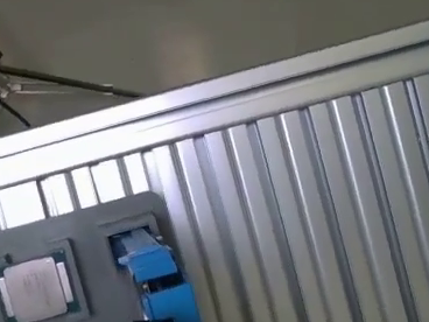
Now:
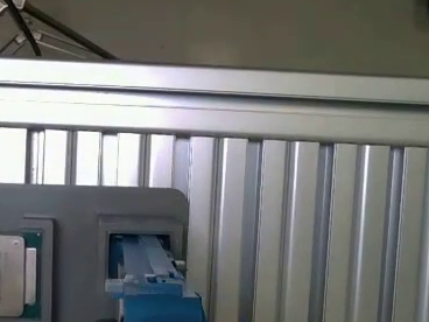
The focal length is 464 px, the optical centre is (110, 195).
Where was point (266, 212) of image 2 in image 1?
[222, 186]
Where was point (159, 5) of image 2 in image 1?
[115, 25]
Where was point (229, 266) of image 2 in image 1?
[207, 233]
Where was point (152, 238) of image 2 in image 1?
[139, 230]
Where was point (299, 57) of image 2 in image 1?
[253, 31]
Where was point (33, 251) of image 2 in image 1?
[61, 264]
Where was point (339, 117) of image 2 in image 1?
[255, 101]
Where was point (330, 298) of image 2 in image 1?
[289, 234]
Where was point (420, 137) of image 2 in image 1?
[319, 96]
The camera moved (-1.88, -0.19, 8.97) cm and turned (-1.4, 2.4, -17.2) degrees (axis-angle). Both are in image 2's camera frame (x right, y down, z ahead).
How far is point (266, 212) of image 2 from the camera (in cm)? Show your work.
Match in image 1: (222, 186)
Lens distortion: small
Without the rotation = (222, 186) rotated by (1.4, -2.4, 17.2) degrees = (201, 205)
Parallax in x = 201 - 266 = -65 px
Pixels from centre = 201 - 110 = 91 px
Depth = (focal length * move right - pixels from centre * move ahead) / parallax = (464 * (-1.88) - 91 * 8.97) / (-65) = (-872.32 - 816.27) / (-65) = -1688.59 / (-65) = 26.0 cm
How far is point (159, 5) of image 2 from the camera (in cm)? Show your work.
Match in image 1: (115, 25)
Lens distortion: small
Without the rotation = (115, 25) rotated by (1.4, -2.4, 17.2) degrees = (148, 19)
Parallax in y = 19 - 5 = 14 px
Pixels from centre = 19 - 195 = -176 px
Depth = (focal length * move down - pixels from centre * move ahead) / parallax = (464 * (-0.19) - (-176) * 8.97) / 14 = (-88.16 - (-1578.72)) / 14 = 1490.56 / 14 = 106.5 cm
